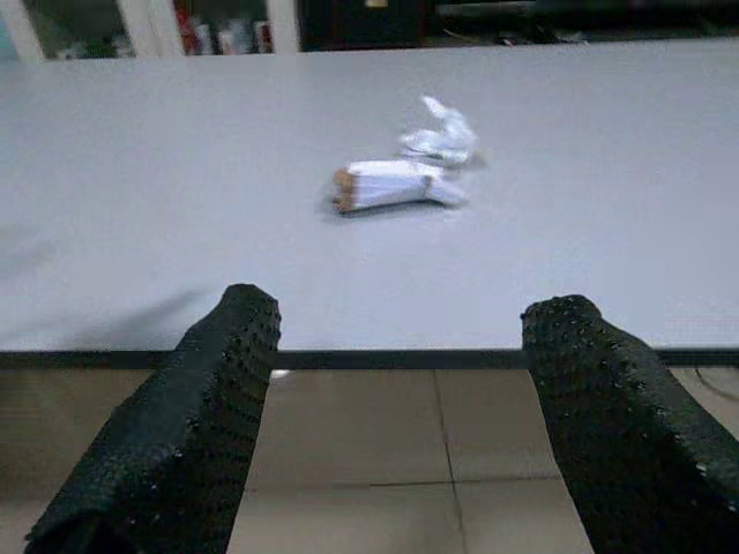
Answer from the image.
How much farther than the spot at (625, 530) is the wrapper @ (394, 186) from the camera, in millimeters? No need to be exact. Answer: 264
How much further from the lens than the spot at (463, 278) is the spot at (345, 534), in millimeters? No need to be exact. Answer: 518
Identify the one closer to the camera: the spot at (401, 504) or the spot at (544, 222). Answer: spot at (544, 222)
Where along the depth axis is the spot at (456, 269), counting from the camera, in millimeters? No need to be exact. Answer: 286
